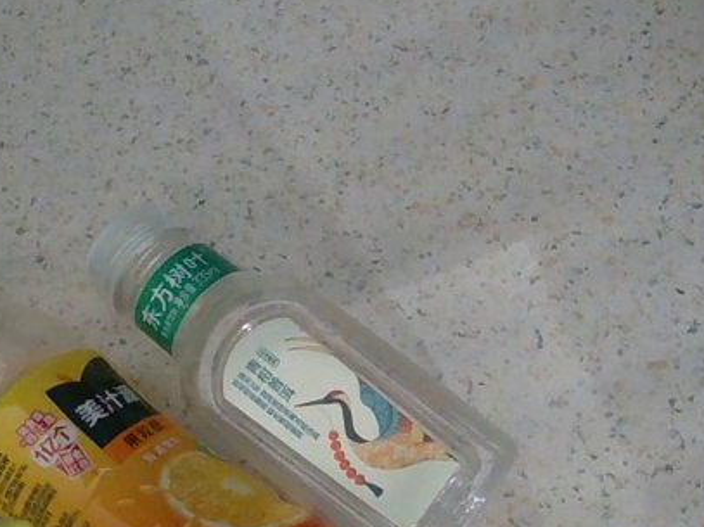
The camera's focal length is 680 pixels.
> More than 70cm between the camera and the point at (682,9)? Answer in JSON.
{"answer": false}
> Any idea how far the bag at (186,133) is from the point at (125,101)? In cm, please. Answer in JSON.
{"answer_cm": null}
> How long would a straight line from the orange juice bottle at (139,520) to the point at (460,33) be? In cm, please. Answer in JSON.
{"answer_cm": 23.7}
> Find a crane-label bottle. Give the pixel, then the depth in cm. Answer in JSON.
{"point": [329, 424], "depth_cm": 20.2}
